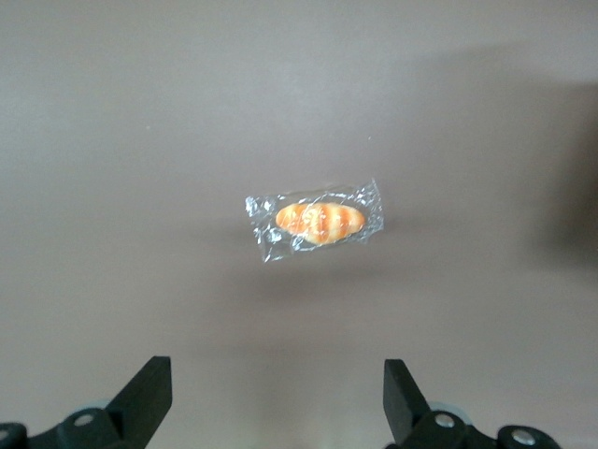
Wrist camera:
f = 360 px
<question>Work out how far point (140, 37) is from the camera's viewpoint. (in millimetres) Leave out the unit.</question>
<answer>512</answer>
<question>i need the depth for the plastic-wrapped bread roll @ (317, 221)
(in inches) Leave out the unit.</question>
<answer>21.3</answer>
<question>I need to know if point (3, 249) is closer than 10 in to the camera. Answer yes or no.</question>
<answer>No.</answer>
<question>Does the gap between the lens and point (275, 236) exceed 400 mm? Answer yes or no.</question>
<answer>Yes.</answer>
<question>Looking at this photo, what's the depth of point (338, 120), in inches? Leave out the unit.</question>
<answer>21.0</answer>
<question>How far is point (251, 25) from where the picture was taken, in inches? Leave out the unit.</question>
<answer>20.0</answer>
